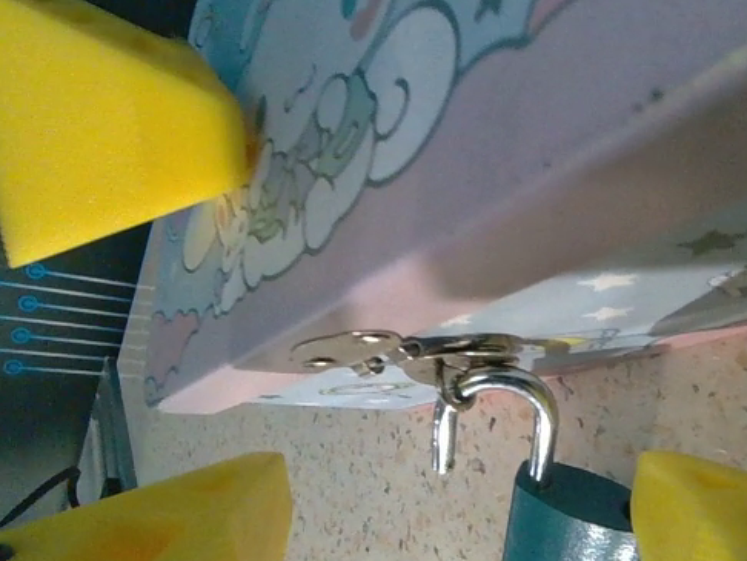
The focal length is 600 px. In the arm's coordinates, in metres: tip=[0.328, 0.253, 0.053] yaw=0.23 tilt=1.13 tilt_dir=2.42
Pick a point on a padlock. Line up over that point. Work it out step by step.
Padlock: at (572, 544)
Going straight down, the gripper lands at: (554, 481)
Gap right in the image ≈ 0.002 m
Gap up in the image ≈ -0.010 m
Image right, in the arm's axes = (cos(yaw), sin(yaw)) = (cos(0.23), sin(0.23)) = (0.974, 0.228)
Image up, in the arm's axes = (-sin(yaw), cos(yaw)) = (-0.228, 0.974)
Move = gap right * image right + gap up * image up = 0.002 * (0.974, 0.228) + (-0.010) * (-0.228, 0.974) = (0.004, -0.009) m
Goal = tip + move = (0.328, 0.253) + (0.004, -0.009) = (0.332, 0.244) m
Distance to move = sqrt(0.004^2 + (-0.009)^2) = 0.010 m
Lined up already (within 0.02 m)? 0.010 < 0.02, so yes
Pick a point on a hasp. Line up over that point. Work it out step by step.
Hasp: at (403, 345)
Going straight down, the gripper lands at: (554, 481)
Gap right in the image ≈ 0.005 m, after correcting for the viewing angle (in raw pixels, the point is left of the landing spot)
Gap up in the image ≈ 0.018 m
Image right, in the arm's axes = (cos(yaw), sin(yaw)) = (cos(0.23), sin(0.23)) = (0.974, 0.228)
Image up, in the arm's axes = (-sin(yaw), cos(yaw)) = (-0.228, 0.974)
Move = gap right * image right + gap up * image up = 0.005 * (0.974, 0.228) + 0.018 * (-0.228, 0.974) = (0.001, 0.019) m
Goal = tip + move = (0.328, 0.253) + (0.001, 0.019) = (0.329, 0.272) m
Distance to move = sqrt(0.001^2 + 0.019^2) = 0.019 m
Lined up already (within 0.02 m)? 0.019 < 0.02, so yes
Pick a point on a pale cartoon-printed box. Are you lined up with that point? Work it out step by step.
Pale cartoon-printed box: at (603, 53)
Going straight down, the gripper lands at: (554, 481)
Gap right in the image ≈ 0.057 m
Gap up in the image ≈ 0.029 m
Image right, in the arm's axes = (cos(yaw), sin(yaw)) = (cos(0.23), sin(0.23)) = (0.974, 0.228)
Image up, in the arm's axes = (-sin(yaw), cos(yaw)) = (-0.228, 0.974)
Move = gap right * image right + gap up * image up = 0.057 * (0.974, 0.228) + 0.029 * (-0.228, 0.974) = (0.049, 0.041) m
Goal = tip + move = (0.328, 0.253) + (0.049, 0.041) = (0.377, 0.294) m
Distance to move = sqrt(0.049^2 + 0.041^2) = 0.064 m
Lined up (within 0.02 m)? 0.064 >= 0.02, so no
